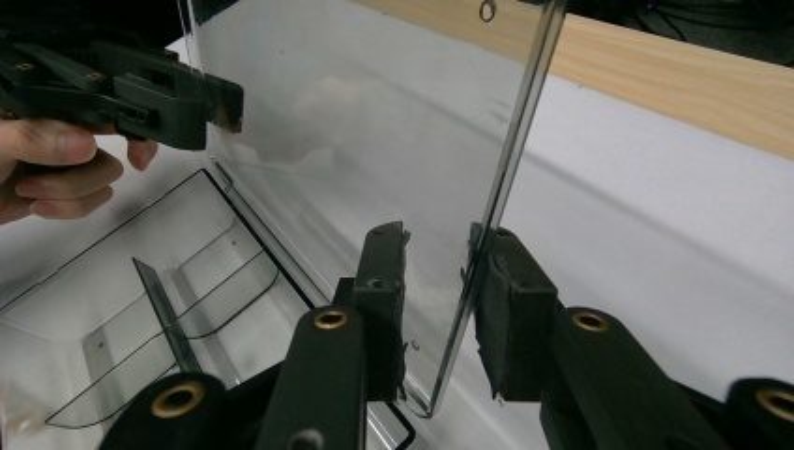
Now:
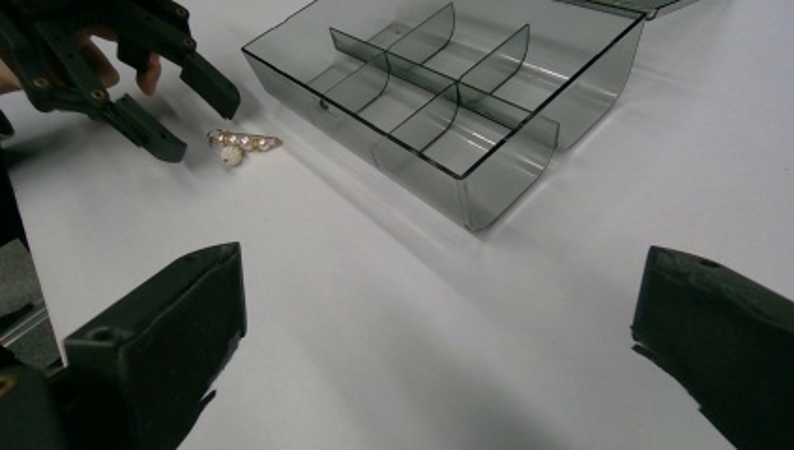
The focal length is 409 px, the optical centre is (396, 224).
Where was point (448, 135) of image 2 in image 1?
out of view
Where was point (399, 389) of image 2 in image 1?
out of view
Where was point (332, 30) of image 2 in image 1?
[136, 262]
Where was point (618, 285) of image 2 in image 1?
out of view
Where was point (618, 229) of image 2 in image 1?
out of view
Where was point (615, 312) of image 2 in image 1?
out of view
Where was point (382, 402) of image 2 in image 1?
out of view
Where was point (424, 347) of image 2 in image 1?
out of view
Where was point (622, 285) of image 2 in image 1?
out of view
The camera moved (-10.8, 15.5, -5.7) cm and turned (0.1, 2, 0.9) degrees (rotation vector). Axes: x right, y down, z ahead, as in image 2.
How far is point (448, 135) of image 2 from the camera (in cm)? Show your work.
Match in image 1: out of view, so can't triangulate
Depth ~ 22.3 cm
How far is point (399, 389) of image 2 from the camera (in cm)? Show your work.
Match in image 1: out of view, so can't triangulate
Depth ~ 15.4 cm
